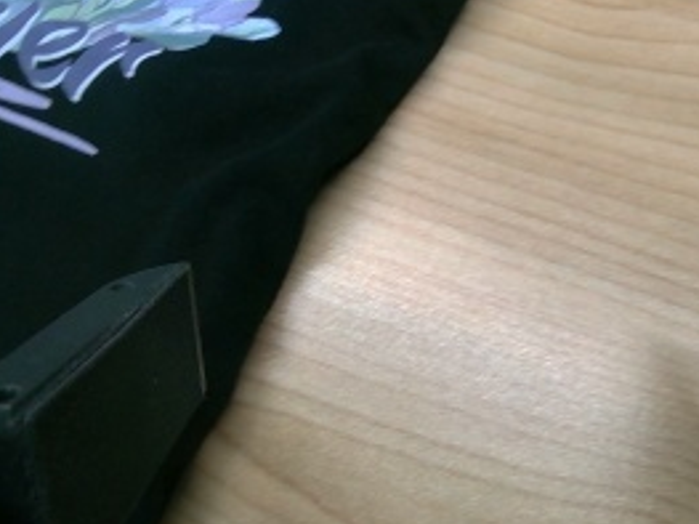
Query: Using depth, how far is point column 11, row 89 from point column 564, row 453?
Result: 14.9 cm.
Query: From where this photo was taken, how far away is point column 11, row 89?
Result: 14.7 cm.
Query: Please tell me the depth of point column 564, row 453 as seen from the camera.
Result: 10.5 cm.
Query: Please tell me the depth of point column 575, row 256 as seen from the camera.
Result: 11.8 cm.
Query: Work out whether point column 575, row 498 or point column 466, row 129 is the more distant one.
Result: Point column 466, row 129.
